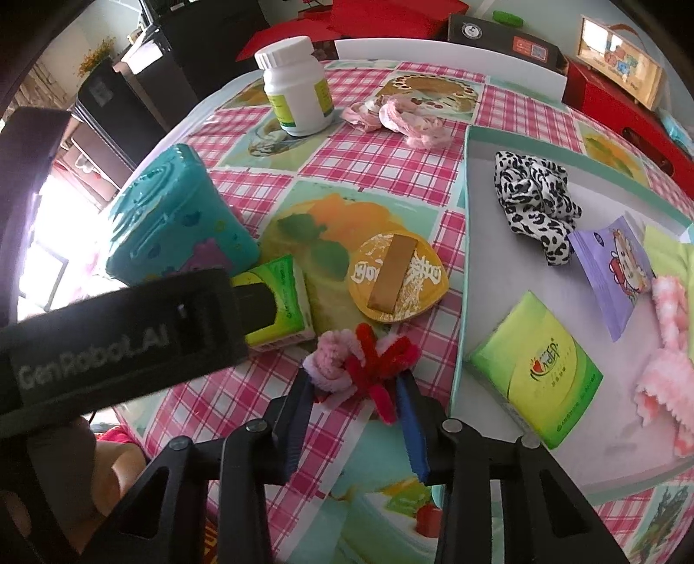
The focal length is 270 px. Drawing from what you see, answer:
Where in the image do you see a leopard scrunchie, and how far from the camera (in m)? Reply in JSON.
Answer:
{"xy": [536, 204], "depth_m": 0.118}

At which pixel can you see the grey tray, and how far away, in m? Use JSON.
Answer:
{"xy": [486, 269], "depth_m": 0.138}

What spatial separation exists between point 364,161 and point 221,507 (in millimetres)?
225

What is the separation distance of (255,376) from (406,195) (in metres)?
0.153

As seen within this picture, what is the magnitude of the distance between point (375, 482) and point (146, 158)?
0.549 metres

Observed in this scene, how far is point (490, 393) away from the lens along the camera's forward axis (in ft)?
0.378

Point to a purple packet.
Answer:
(612,269)

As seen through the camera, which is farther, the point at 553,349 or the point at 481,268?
the point at 481,268

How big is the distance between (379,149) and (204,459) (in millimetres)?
234

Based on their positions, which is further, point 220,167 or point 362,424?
point 220,167

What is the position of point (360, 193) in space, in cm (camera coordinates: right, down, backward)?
(0.6, -8.0, -17.9)

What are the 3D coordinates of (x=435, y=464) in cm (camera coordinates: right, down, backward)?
(2.4, 4.5, -6.4)

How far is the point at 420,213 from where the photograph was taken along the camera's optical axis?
163 millimetres

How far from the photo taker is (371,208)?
0.172 m

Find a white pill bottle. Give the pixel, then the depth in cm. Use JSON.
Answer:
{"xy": [297, 87], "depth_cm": 17.1}

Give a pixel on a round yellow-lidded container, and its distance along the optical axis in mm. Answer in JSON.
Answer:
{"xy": [397, 278], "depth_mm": 131}

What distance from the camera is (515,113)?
0.193 metres

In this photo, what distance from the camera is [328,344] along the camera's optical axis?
118 mm

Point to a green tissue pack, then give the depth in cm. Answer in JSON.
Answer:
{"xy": [538, 369], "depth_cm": 9.3}

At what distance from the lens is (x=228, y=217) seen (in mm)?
136

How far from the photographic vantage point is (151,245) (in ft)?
0.335

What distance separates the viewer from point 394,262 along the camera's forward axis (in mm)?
134

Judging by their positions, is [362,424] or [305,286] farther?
[305,286]
